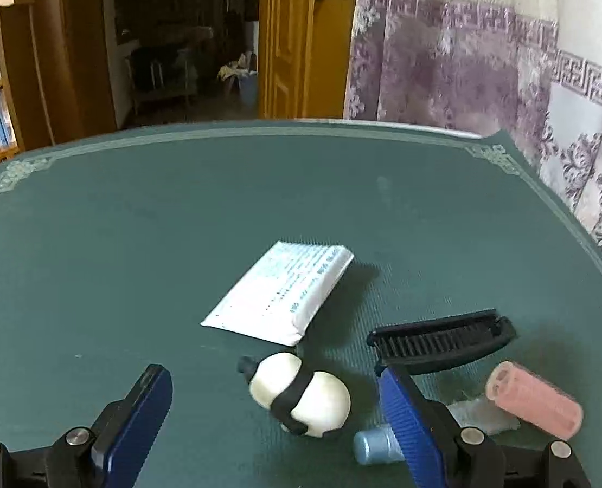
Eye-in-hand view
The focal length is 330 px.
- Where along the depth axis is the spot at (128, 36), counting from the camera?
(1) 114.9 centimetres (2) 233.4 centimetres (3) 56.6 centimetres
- 2
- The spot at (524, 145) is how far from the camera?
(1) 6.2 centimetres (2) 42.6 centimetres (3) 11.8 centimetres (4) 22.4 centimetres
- 2
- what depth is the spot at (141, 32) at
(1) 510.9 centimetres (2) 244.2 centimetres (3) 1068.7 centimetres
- 2
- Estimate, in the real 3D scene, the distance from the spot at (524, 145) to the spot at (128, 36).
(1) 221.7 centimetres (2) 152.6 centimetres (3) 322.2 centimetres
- 3
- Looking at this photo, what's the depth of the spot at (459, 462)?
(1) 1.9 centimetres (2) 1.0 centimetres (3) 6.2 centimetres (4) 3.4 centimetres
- 3
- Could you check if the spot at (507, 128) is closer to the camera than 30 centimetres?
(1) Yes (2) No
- 2
